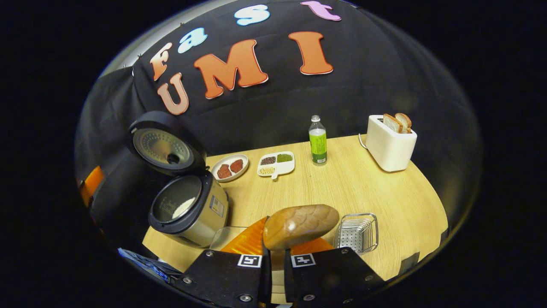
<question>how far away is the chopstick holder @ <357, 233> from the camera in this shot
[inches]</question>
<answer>Roughly 9.3 inches.</answer>
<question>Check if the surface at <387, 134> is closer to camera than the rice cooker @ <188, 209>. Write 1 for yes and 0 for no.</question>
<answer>0</answer>
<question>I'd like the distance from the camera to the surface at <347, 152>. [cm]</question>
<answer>Roughly 54.6 centimeters.</answer>
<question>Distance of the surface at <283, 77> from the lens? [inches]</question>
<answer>Roughly 21.7 inches.</answer>
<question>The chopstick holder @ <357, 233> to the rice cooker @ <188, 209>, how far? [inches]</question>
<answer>Roughly 15.3 inches.</answer>
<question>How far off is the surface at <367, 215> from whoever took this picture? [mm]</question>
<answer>Roughly 268 millimeters.</answer>
